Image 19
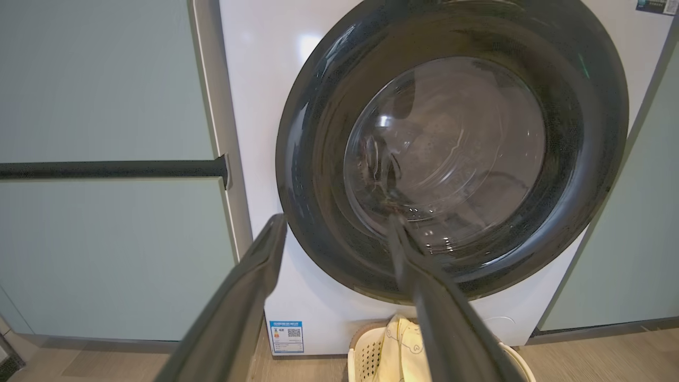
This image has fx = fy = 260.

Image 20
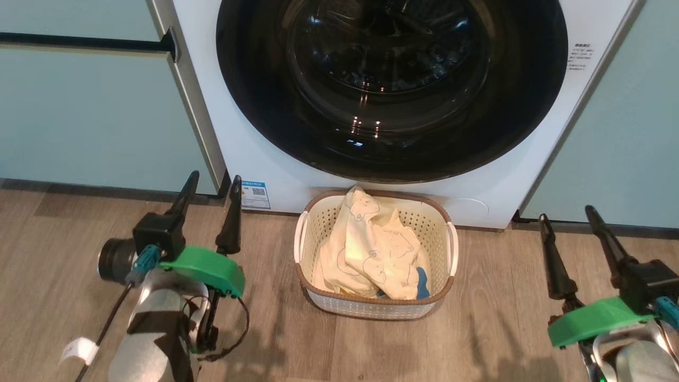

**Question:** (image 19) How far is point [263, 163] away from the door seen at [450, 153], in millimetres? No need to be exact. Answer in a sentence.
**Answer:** That's roughly 288 mm.

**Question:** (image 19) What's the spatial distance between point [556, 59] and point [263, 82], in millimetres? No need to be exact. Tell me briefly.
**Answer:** roughly 367 mm

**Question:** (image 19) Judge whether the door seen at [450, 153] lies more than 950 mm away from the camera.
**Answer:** no

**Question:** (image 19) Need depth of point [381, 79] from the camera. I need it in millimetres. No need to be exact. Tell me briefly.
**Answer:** 333 mm or so.

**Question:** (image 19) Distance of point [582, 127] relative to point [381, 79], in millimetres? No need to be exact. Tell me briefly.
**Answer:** About 283 mm.

